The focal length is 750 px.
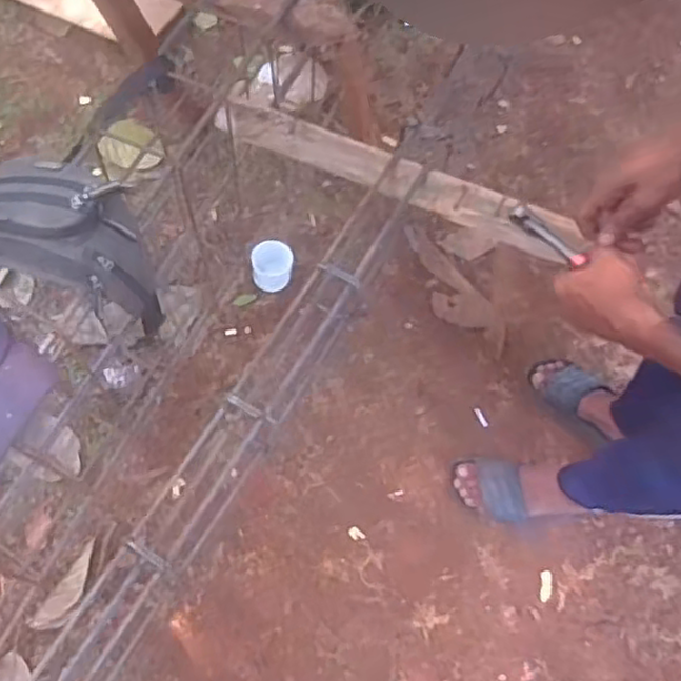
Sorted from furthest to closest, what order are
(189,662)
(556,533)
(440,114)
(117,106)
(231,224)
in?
(440,114)
(231,224)
(556,533)
(189,662)
(117,106)

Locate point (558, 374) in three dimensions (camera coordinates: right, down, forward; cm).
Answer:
(38.1, 5.8, 142.1)

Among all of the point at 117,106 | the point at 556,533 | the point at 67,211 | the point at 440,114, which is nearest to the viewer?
the point at 67,211

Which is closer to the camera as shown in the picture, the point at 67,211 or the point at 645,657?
the point at 67,211

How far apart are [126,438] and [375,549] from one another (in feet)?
1.530

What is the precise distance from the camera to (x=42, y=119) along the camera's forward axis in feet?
5.162

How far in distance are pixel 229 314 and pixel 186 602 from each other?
521 millimetres

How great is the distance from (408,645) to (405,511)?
212 mm

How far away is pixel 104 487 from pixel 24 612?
22.9cm

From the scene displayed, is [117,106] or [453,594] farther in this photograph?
[453,594]

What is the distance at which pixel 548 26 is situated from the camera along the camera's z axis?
1.832 metres

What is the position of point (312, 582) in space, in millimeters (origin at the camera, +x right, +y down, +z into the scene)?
(-53, 399, 1268)

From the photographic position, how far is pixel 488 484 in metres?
1.325

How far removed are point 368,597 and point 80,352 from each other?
0.660 m

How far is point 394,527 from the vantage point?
52.00 inches

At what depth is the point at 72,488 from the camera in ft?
4.114

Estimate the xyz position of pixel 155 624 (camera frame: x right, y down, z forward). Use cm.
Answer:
(-30.2, 45.6, 120.0)

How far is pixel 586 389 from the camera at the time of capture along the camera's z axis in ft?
4.620

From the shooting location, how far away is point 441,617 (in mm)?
1273

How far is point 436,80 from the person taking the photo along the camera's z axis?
166.3cm

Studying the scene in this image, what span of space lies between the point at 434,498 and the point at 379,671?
293mm

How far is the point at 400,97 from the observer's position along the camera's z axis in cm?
165.8

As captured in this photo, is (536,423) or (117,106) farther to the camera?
(536,423)
